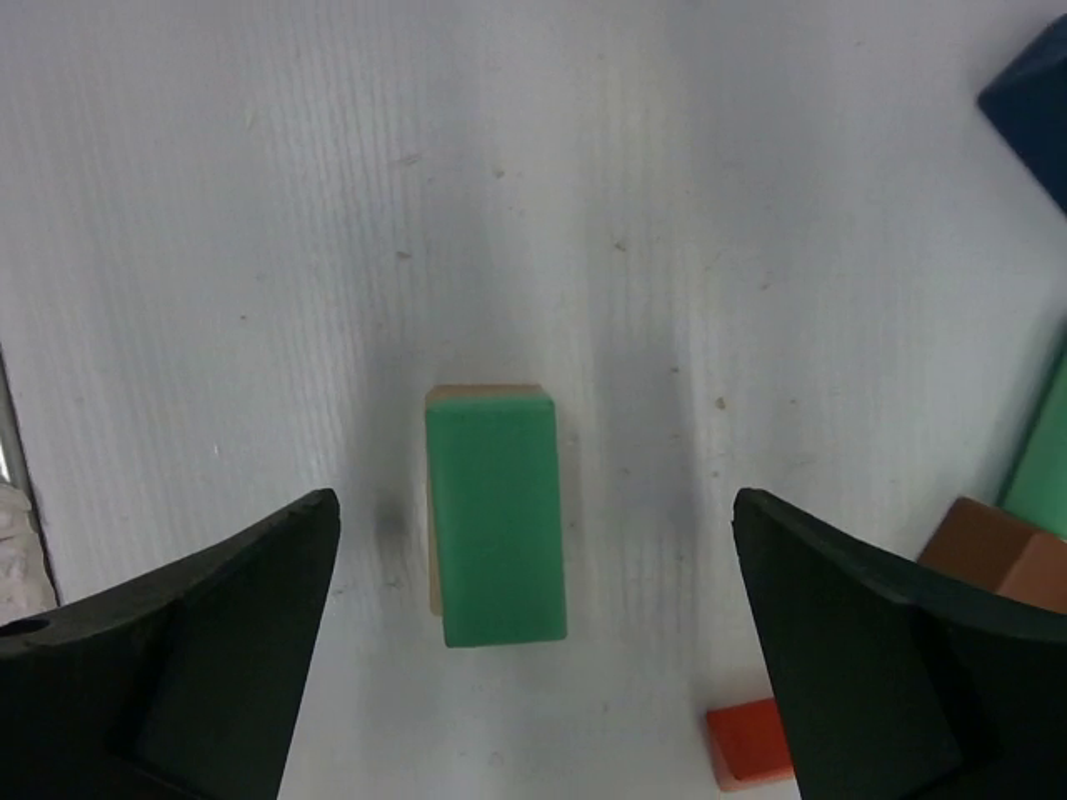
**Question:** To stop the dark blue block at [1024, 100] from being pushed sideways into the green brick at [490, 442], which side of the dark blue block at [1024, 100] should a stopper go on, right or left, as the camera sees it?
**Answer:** left

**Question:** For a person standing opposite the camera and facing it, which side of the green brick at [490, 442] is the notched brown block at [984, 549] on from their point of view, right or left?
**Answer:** left

